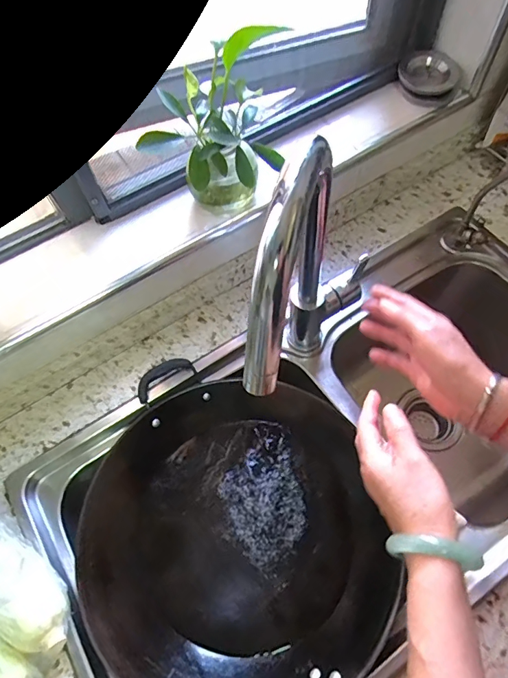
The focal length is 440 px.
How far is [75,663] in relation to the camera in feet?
1.468

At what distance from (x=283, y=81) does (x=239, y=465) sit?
1.651 ft

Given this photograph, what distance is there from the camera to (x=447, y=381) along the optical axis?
378mm

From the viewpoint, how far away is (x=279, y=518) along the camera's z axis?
0.534 metres

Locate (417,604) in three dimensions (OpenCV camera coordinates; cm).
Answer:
(10.9, 17.7, 29.5)

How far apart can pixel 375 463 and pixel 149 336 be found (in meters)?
0.362

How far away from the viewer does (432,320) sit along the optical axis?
0.405 meters

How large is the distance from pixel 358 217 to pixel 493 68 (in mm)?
266

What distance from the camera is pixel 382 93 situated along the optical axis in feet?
2.110

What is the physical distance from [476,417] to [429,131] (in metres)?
0.477

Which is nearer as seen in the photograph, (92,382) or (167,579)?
(167,579)

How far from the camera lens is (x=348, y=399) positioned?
569mm

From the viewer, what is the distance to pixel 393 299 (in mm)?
446

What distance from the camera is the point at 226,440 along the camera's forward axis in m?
0.572

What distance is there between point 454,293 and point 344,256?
180mm

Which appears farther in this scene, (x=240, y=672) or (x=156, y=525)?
(x=156, y=525)

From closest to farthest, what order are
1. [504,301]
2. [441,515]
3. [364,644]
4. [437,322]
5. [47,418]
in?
[441,515]
[437,322]
[364,644]
[47,418]
[504,301]

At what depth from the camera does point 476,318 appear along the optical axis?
0.668 metres

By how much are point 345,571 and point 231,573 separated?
0.438 ft

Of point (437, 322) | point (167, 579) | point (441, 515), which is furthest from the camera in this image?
point (167, 579)

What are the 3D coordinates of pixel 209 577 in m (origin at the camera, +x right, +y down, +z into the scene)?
(-0.053, 0.280, 0.516)

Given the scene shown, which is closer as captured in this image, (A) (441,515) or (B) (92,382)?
(A) (441,515)

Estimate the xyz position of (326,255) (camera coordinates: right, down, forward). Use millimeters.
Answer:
(108, -124, 657)
